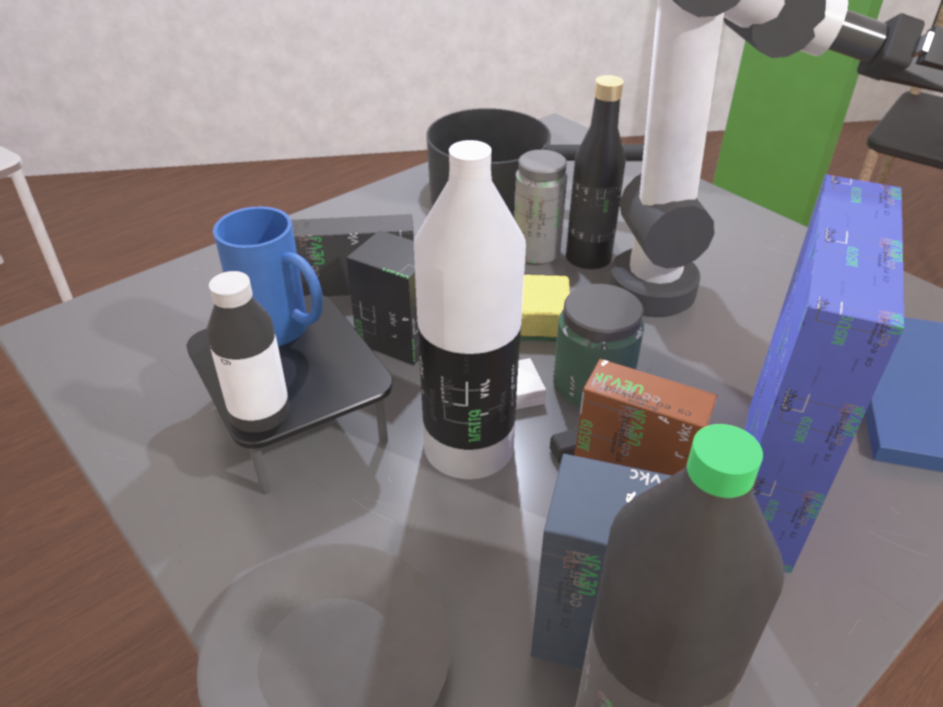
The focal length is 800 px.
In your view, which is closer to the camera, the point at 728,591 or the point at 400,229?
the point at 728,591

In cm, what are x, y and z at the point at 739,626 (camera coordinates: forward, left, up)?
(37.5, -12.6, -12.9)

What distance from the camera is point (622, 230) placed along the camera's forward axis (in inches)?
42.39

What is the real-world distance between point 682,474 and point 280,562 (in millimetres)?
392

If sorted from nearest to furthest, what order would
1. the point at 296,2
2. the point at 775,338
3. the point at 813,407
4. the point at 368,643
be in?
1. the point at 813,407
2. the point at 368,643
3. the point at 775,338
4. the point at 296,2

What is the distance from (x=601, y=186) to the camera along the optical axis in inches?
36.61

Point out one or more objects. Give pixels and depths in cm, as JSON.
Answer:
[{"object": "bottle", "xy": [246, 355], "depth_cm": 62.6}, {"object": "box", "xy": [827, 353], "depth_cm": 52.7}]

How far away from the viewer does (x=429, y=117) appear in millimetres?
2957

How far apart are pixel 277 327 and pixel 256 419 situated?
0.116m

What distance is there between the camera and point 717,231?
1076 millimetres

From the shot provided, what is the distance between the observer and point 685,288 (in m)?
0.917

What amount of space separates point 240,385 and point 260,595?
168 mm

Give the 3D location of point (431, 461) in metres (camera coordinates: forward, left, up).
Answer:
(0.756, 0.038, -0.103)

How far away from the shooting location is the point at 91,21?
8.436 ft

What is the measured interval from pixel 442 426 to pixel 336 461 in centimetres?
12.1

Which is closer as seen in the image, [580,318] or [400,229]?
[580,318]

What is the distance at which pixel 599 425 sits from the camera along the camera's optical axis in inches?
24.06

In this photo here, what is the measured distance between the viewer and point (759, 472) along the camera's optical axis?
0.613 m
